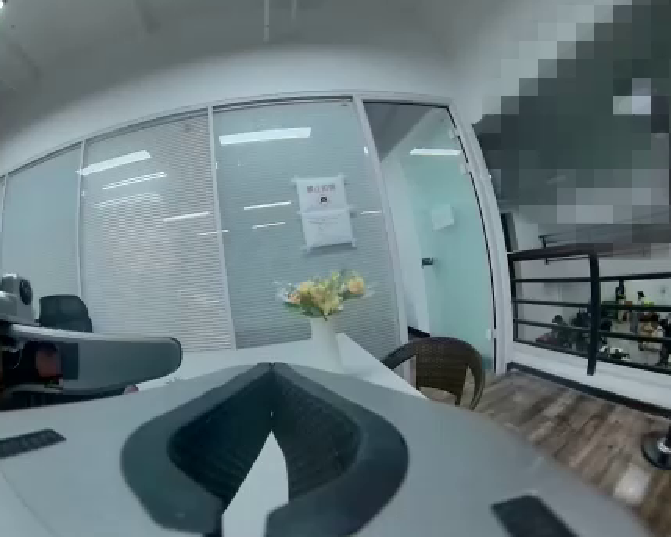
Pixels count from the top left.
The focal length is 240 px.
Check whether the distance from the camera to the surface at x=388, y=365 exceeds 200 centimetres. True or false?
false
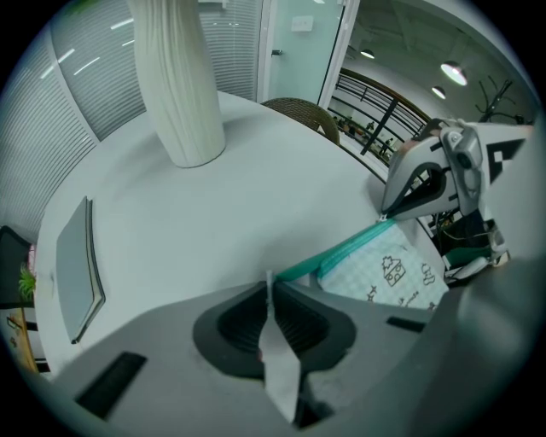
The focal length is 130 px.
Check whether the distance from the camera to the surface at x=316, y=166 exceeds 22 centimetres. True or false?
false
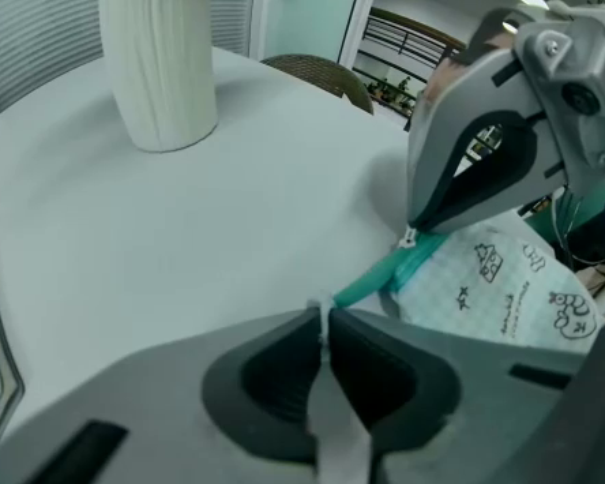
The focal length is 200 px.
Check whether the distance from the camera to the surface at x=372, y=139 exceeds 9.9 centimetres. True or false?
true
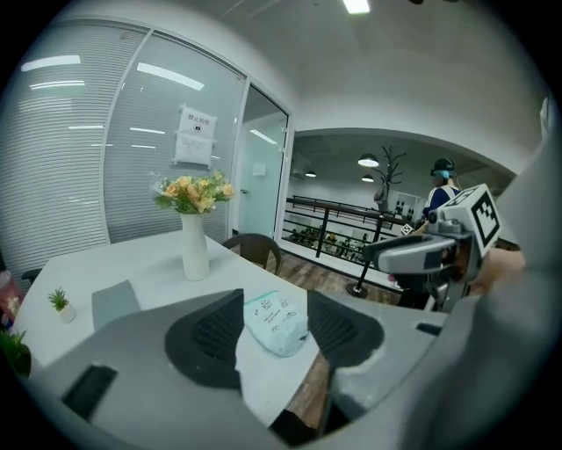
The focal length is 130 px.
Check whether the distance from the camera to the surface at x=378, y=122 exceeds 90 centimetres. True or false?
true
